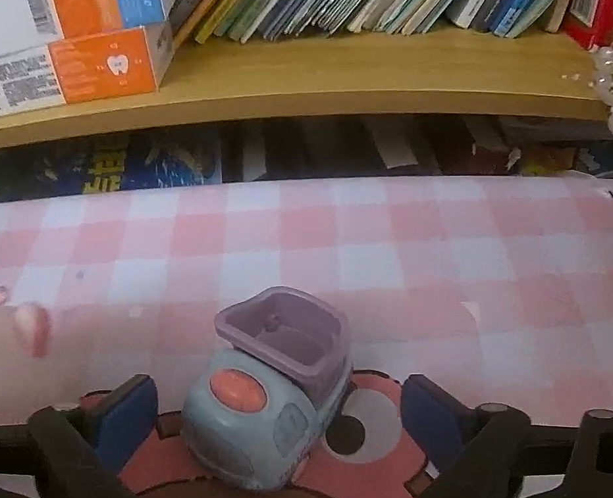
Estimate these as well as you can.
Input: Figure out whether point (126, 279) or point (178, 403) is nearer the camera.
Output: Point (178, 403).
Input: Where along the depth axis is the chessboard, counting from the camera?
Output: There isn't a chessboard in this view.
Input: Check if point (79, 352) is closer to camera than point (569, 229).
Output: Yes.
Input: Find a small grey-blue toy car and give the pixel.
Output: (266, 414)
